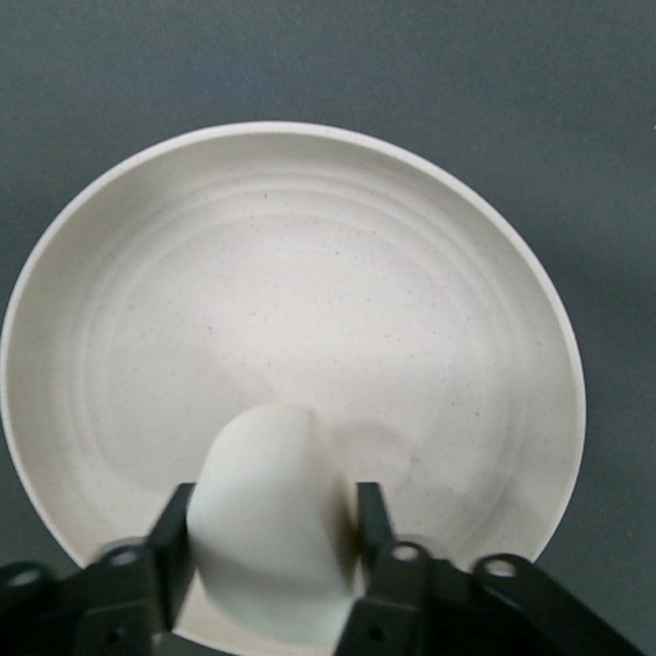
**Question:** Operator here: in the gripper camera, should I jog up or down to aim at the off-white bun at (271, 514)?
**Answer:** up

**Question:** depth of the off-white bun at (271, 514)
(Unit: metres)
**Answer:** about 0.138 metres

